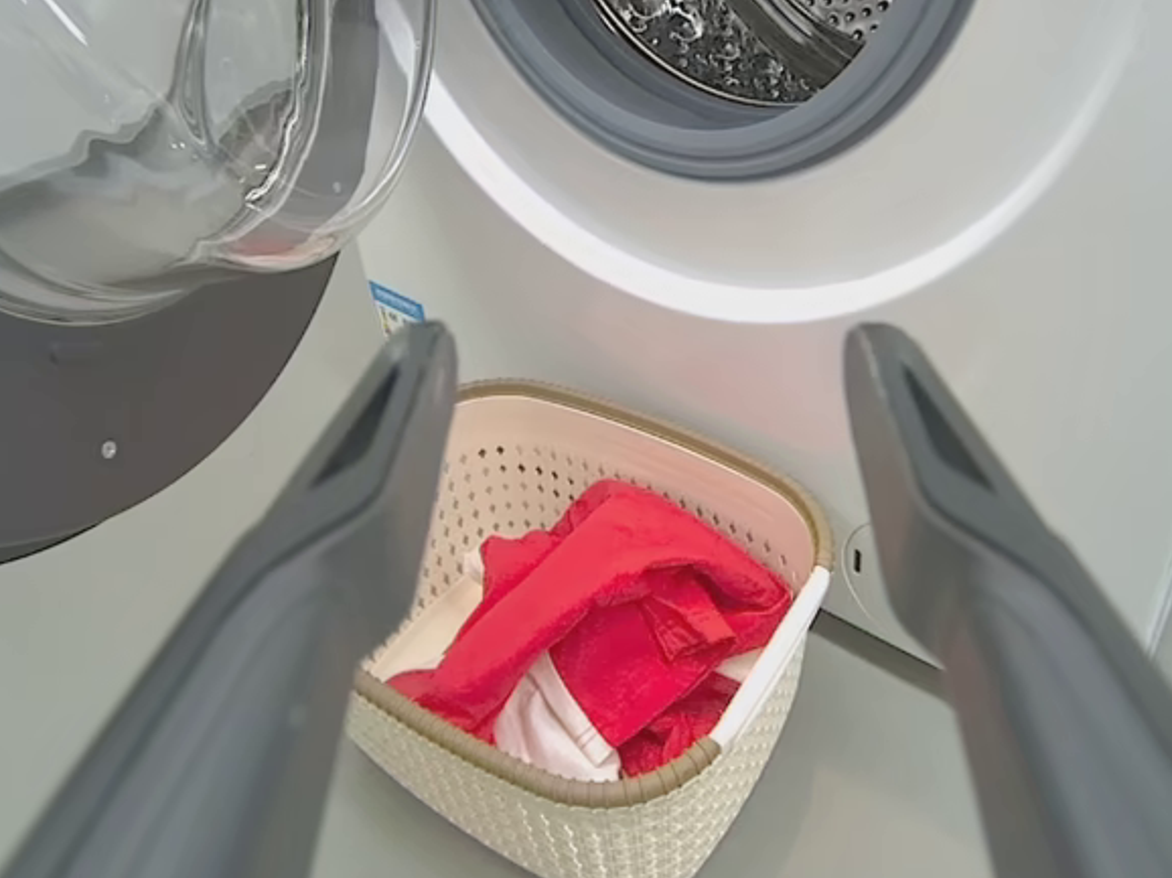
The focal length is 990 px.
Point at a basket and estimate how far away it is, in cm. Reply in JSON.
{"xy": [615, 838], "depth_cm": 41.7}
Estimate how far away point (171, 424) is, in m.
0.387
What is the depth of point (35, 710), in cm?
61.2
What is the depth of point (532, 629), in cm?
47.6
